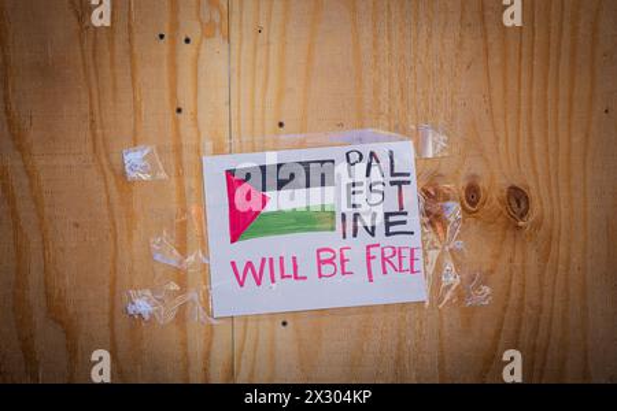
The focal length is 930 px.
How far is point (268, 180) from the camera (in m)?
1.279
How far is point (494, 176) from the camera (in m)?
1.290
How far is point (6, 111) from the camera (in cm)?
127.6
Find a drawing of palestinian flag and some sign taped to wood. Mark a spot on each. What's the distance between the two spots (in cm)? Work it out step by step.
Drawing of palestinian flag: pixel (281, 199), depth ≈ 127.9 cm
Sign taped to wood: pixel (313, 229), depth ≈ 128.5 cm
Difference across the image ≈ 6.0 cm
Depth difference = 128.5 − 127.9 = 0.6 cm
Straight-line distance = √(difference across the image² + depth difference²) = √(6.0² + 0.6²) = 6.0 cm
